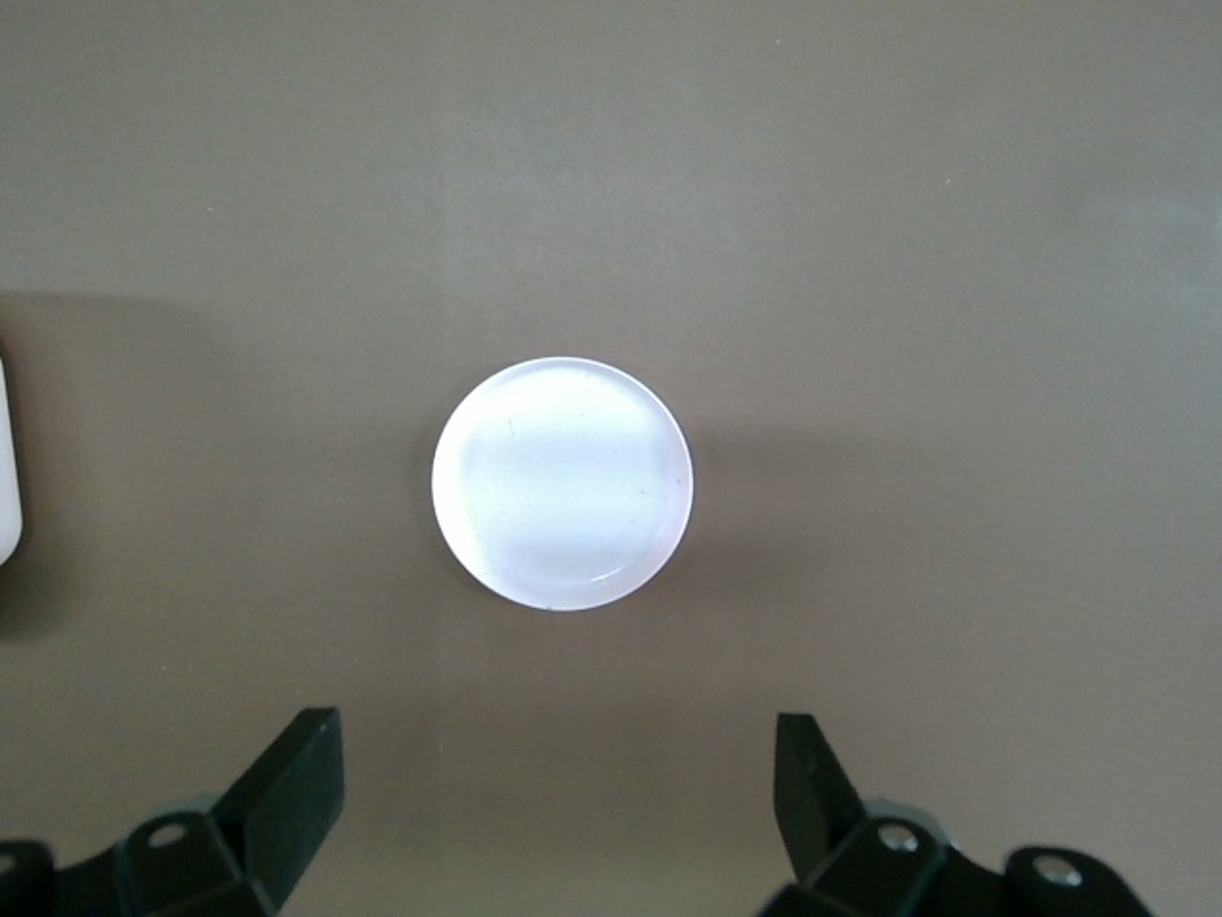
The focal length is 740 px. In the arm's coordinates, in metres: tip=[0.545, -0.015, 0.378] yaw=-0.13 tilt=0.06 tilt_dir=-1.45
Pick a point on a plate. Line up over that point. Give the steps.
Plate: pixel (562, 463)
Where the gripper would land: (588, 455)
Gap right in the picture ≈ -0.019 m
Gap up in the picture ≈ -0.006 m
Picture right, in the arm's axes = (cos(yaw), sin(yaw)) = (cos(-0.13), sin(-0.13)) = (0.992, -0.130)
Picture up, in the arm's axes = (-sin(yaw), cos(yaw)) = (0.130, 0.992)
Move = gap right * picture right + gap up * picture up = -0.019 * (0.992, -0.130) + (-0.006) * (0.130, 0.992) = (-0.020, -0.003) m
Target = tip + move = (0.545, -0.015) + (-0.020, -0.003) = (0.525, -0.018) m
Distance to move = sqrt((-0.020)^2 + (-0.003)^2) = 0.02022 m
Lined up to begin with (within 0.02 m)? 0.02022 >= 0.02, so no
